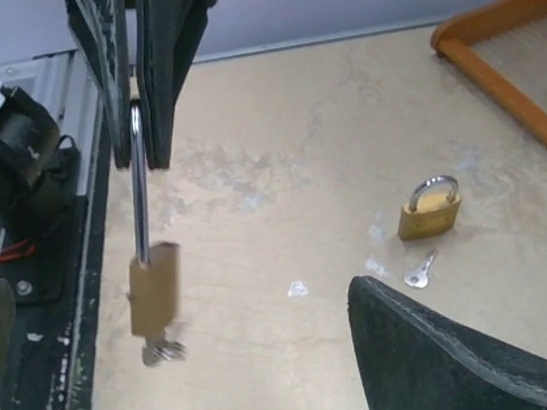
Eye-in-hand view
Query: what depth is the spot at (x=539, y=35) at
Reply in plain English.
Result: The range from the camera to the spot at (x=539, y=35) is 68.4 centimeters.
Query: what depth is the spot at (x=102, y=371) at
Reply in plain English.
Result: The range from the camera to the spot at (x=102, y=371) is 45.9 centimeters.
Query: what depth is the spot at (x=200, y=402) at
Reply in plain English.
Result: The range from the camera to the spot at (x=200, y=402) is 44.0 centimeters.
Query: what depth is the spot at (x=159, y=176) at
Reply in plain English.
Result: The range from the camera to the spot at (x=159, y=176) is 59.8 centimeters.
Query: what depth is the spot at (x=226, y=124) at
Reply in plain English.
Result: The range from the camera to the spot at (x=226, y=124) is 64.1 centimeters.
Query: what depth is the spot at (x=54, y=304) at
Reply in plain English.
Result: The range from the camera to the spot at (x=54, y=304) is 49.9 centimeters.
